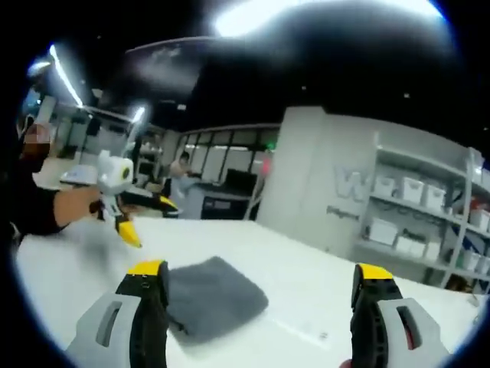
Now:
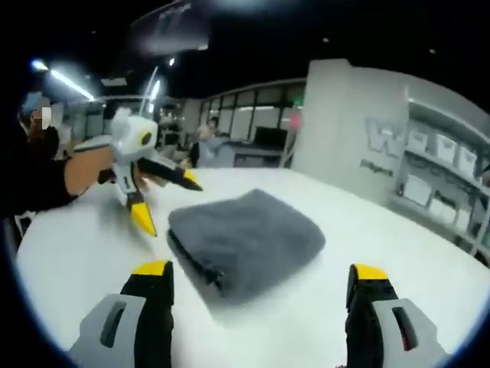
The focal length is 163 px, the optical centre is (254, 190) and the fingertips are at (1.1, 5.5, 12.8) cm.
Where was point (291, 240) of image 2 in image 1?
[238, 302]
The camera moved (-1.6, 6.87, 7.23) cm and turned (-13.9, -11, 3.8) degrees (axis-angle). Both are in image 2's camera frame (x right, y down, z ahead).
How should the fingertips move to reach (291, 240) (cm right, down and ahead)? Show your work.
In image 1: (238, 302)
Lens distortion: too large to triangulate
Depth by eye: about 21.1 cm
Right of the camera: about 5.0 cm
Down from the camera: about 6.8 cm
Offset = (right, down, depth) - fingertips = (5.0, 6.8, 21.1) - (1.1, 5.5, 12.8) = (3.9, 1.3, 8.3) cm
If I closed now, would that point be between the fingertips? no
